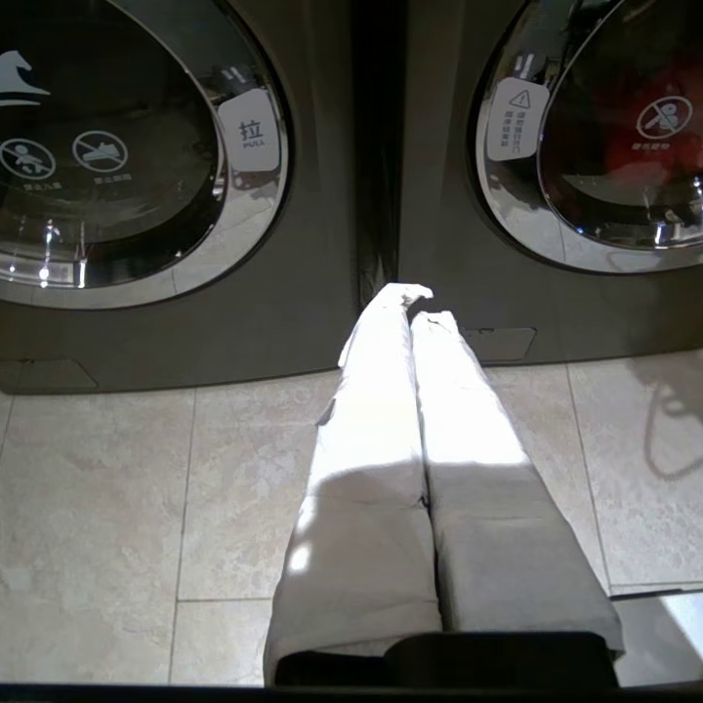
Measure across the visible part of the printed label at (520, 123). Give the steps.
True size ≈ 5.6 cm
Edge pixels: (489, 115), (540, 128)
Size in the image = sqrt((540 - 489)^2 + (128 - 115)^2) = 53 px
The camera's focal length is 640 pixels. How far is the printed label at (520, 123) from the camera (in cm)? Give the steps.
Distance = focal length * true size / size in the image = 640 * 5.6 / 53 = 67.6 cm
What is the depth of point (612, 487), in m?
1.06
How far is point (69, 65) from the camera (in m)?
0.58
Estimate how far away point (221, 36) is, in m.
0.56
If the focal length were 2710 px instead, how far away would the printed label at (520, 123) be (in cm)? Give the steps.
Distance = focal length * true size / size in the image = 2710 * 5.6 / 53 = 286.3 cm
